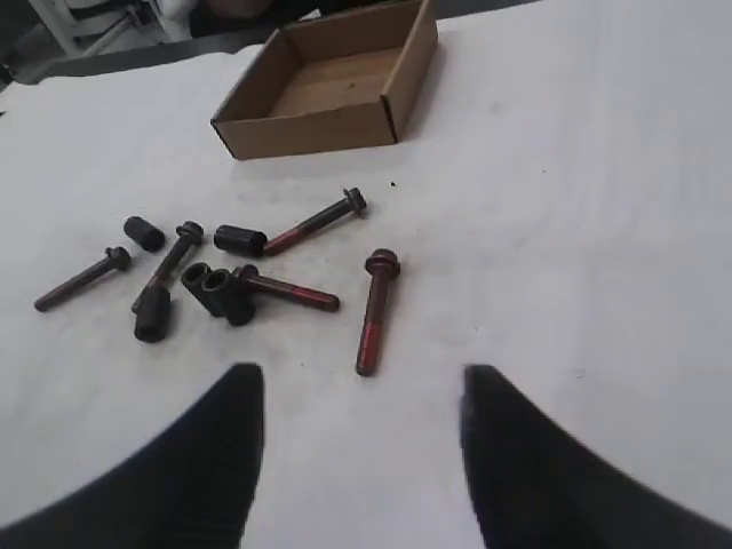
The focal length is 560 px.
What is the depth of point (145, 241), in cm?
40.1
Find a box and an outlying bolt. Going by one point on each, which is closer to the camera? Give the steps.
Box: at (334, 82), depth ≈ 50.4 cm
Outlying bolt: at (384, 268), depth ≈ 31.3 cm
Compare the depths: 31.3 < 50.4
Answer: outlying bolt
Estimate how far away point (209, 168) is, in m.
0.46
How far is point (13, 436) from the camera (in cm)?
31.8
